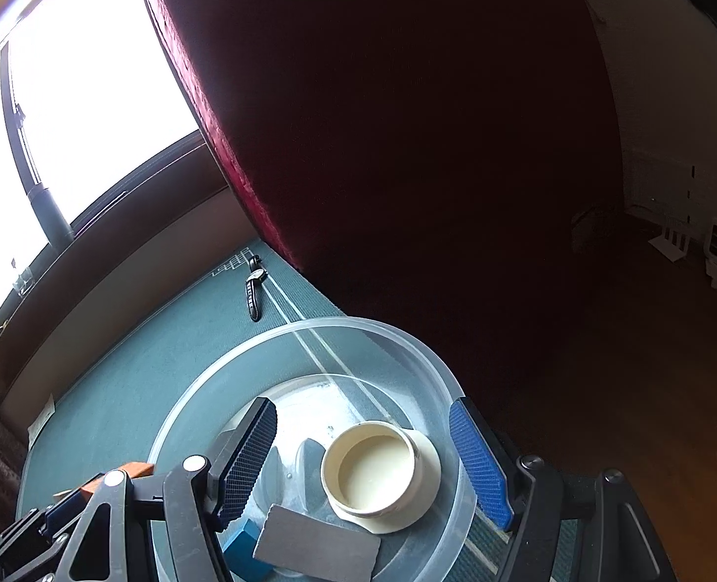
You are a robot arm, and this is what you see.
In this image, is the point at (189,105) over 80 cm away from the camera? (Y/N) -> N
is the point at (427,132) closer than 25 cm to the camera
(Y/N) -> N
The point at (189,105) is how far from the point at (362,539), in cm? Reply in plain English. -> The direct distance between the point at (362,539) and the point at (189,105) works out to 63.9 cm.
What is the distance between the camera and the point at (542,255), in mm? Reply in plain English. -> The distance between the lens and the point at (542,255) is 709 mm.
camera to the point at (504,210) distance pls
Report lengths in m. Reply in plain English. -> The distance from the camera to the point at (504,210) is 0.584 m.
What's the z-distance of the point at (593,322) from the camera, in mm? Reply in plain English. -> The point at (593,322) is at a depth of 807 mm.
